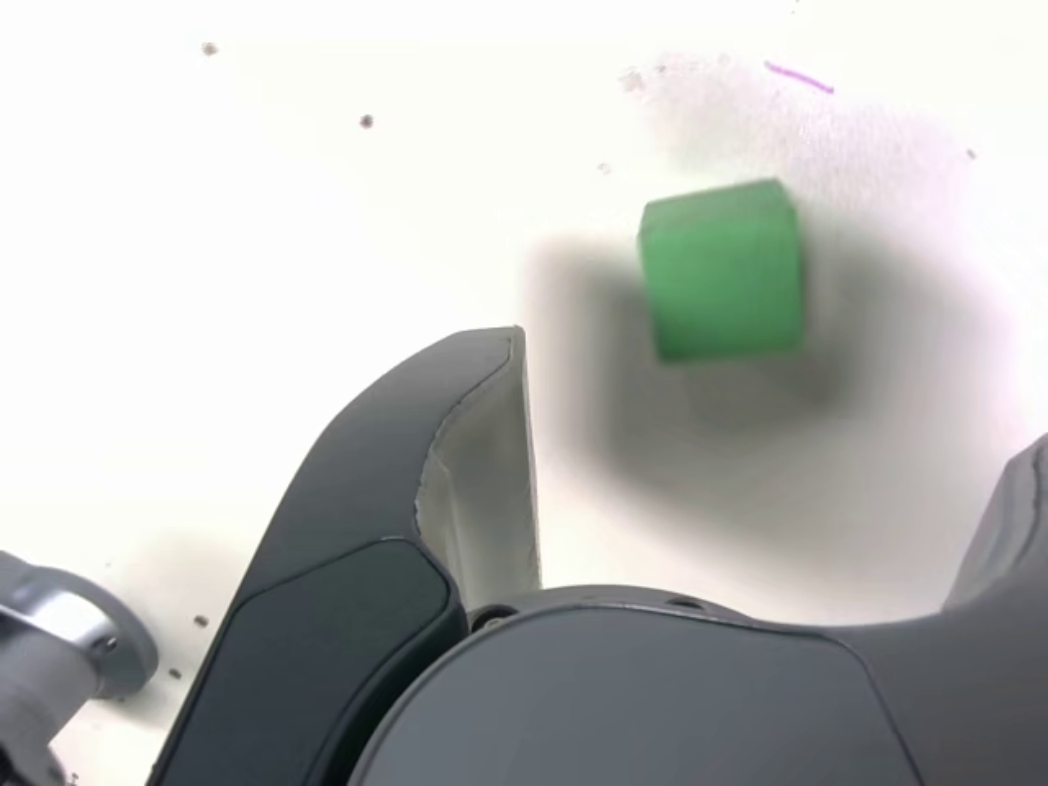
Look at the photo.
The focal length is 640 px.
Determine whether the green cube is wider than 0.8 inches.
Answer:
yep
